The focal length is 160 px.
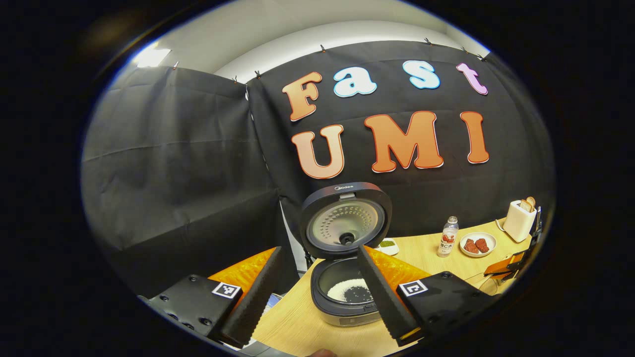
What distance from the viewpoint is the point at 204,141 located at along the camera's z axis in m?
0.634

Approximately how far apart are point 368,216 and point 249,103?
1190mm

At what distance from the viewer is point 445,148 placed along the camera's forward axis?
0.579m

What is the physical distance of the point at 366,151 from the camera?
0.772 m

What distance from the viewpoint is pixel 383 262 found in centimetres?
10.8

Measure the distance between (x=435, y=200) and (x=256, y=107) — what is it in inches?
52.43

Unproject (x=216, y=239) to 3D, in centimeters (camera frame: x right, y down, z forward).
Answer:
(-47.3, 32.7, 58.7)

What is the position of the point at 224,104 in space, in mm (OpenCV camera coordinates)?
(-593, -540, 793)

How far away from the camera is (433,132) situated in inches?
23.27

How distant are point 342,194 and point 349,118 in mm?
605

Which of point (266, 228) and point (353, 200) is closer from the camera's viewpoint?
point (353, 200)

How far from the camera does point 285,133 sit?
1015 mm

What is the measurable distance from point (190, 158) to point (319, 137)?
2.275 feet

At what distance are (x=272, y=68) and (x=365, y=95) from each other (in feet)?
2.677

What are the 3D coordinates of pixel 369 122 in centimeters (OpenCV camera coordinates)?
(26.5, -32.2, 72.8)

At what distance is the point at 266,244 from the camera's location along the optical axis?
0.928 meters

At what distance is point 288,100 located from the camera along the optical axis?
92.0 centimetres

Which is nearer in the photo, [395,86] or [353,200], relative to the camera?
[353,200]

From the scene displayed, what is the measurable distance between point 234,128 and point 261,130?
212mm

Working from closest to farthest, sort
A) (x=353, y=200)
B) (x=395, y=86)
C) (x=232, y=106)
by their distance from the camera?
1. (x=353, y=200)
2. (x=395, y=86)
3. (x=232, y=106)

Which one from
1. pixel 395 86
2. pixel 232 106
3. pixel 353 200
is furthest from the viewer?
pixel 232 106

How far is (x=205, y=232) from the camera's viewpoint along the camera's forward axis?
1.782 ft
